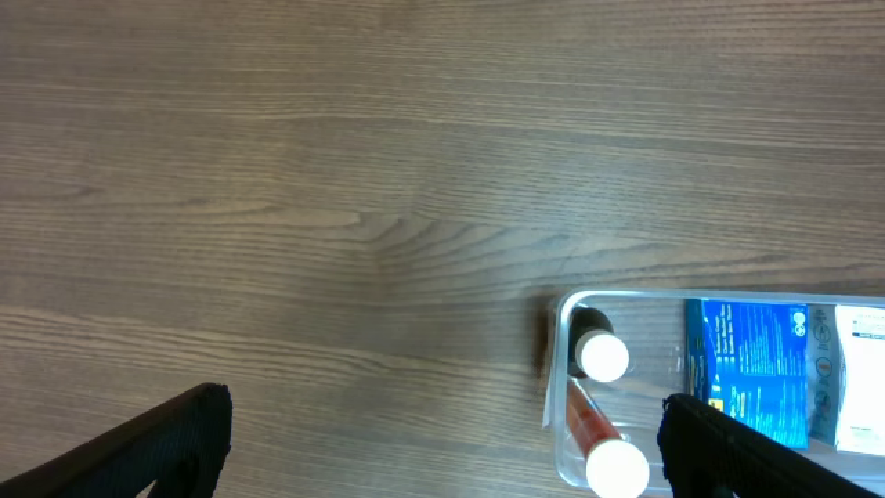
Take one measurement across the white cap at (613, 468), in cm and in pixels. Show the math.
Real span ≈ 3.4 cm
Edge pixels: (587, 468), (649, 468)
Span in pixels = 649 − 587 = 62 px
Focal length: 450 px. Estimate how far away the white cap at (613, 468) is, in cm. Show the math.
Distance from the camera = focal length × real span ÷ span in pixels = 450 × 3.4 ÷ 62 = 24.7 cm
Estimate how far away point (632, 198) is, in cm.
39.4
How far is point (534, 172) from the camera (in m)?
0.400
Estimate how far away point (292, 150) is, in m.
0.412
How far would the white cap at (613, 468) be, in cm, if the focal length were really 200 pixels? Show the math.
Distance from the camera = focal length × real span ÷ span in pixels = 200 × 3.4 ÷ 62 = 11.0 cm
